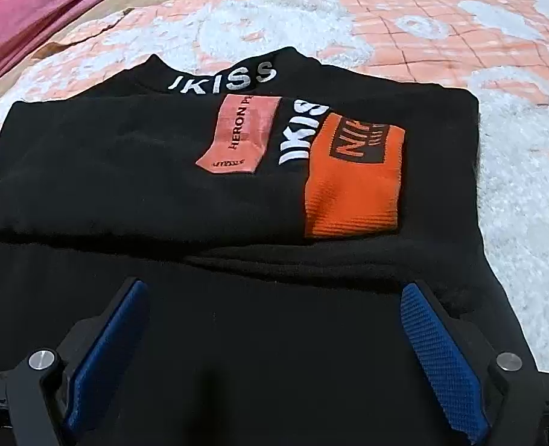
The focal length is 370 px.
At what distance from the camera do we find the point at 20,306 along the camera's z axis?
177 millimetres

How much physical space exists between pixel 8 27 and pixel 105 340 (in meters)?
0.779

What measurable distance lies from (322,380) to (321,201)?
0.087 metres

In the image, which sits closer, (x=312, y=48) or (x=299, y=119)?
(x=299, y=119)

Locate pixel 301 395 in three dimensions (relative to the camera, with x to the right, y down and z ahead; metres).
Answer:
(0.011, 0.069, 0.136)

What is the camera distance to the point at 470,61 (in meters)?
0.286

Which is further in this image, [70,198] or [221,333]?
[70,198]

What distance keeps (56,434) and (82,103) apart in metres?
0.289

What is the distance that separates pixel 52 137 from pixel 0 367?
0.184 m

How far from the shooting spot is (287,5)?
41.8 centimetres

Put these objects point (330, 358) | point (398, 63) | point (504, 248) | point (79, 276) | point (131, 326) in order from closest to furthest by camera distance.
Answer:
point (131, 326), point (330, 358), point (504, 248), point (79, 276), point (398, 63)

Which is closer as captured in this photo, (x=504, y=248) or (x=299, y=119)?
(x=504, y=248)

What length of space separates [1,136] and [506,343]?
0.413 metres

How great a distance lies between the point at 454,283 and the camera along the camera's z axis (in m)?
0.150

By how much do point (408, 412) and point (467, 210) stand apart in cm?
10.6

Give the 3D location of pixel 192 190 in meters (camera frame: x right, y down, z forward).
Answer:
(-0.046, -0.018, 0.201)

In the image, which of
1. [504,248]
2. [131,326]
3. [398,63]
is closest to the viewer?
[131,326]

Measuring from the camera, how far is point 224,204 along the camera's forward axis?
0.618ft

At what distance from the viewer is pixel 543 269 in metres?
0.151

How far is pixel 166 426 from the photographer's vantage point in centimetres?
13.0

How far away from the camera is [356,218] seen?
6.94 inches

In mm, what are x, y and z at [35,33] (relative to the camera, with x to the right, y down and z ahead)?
(-507, -382, 578)

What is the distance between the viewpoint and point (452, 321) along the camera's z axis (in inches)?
3.58
